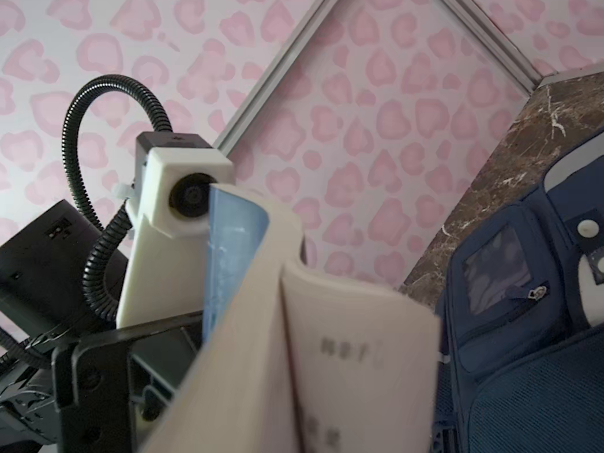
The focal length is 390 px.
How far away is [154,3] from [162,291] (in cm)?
62.6

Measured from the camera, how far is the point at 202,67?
67.9 centimetres

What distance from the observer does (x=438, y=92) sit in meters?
0.718

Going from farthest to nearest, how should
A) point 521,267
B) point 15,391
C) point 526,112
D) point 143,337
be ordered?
point 526,112
point 521,267
point 15,391
point 143,337

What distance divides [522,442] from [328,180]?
52.5 centimetres

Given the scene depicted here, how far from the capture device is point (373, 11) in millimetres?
679

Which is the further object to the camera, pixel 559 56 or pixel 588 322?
pixel 559 56

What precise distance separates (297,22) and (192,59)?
0.632ft

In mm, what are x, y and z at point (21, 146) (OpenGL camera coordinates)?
(-454, 125, -681)

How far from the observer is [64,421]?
0.540ft

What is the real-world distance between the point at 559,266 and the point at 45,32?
78.3cm

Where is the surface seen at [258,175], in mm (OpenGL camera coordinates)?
(-75, 89, -720)

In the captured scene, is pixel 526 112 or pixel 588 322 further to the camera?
pixel 526 112

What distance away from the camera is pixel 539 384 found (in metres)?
0.279

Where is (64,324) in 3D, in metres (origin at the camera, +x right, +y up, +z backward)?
(-0.126, -0.048, -0.227)

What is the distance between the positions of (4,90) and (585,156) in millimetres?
824

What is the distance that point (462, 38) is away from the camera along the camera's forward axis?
2.300 feet

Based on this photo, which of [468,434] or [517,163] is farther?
[517,163]

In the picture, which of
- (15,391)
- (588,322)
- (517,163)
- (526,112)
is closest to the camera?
(588,322)

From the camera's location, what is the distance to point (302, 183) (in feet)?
2.396

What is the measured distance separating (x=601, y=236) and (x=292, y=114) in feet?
1.731

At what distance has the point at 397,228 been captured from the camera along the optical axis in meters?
0.764

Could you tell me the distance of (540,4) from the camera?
558 mm
